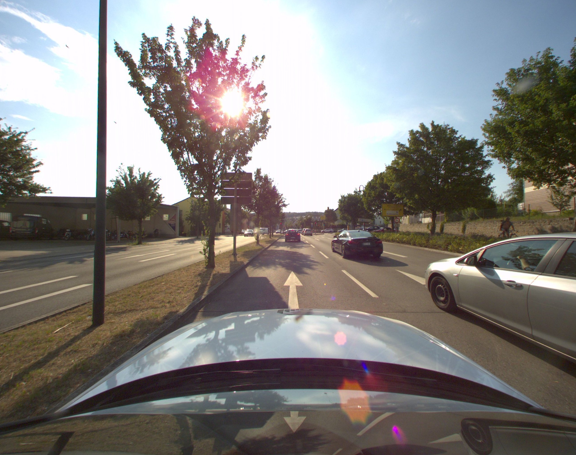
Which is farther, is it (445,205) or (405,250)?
(445,205)

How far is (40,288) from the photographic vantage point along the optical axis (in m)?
5.88

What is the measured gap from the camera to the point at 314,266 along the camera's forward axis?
8.51 metres

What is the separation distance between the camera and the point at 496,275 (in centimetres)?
277

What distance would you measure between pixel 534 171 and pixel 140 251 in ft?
70.1

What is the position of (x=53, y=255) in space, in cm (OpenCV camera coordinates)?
(-1454, 171, 1370)

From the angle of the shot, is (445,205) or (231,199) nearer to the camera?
(231,199)

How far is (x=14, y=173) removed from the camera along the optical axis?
38.4 feet

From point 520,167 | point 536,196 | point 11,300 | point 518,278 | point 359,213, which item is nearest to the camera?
point 518,278

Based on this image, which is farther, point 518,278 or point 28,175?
point 28,175

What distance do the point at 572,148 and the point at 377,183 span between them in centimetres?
2004

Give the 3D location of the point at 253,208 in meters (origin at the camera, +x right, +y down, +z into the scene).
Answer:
(-2.88, -1.58, 17.93)

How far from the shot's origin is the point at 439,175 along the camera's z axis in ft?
47.9

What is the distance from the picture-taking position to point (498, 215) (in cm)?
2467

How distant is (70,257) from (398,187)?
2177 cm

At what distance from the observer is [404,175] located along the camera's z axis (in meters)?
16.5

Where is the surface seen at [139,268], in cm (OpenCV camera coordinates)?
(-578, 160, 857)

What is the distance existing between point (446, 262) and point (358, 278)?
2.77 metres

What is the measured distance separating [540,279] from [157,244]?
87.7ft

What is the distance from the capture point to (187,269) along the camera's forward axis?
24.7 feet

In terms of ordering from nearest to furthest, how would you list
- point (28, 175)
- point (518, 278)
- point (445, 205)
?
1. point (518, 278)
2. point (28, 175)
3. point (445, 205)

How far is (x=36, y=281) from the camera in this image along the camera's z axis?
669cm

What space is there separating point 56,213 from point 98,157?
1870 inches
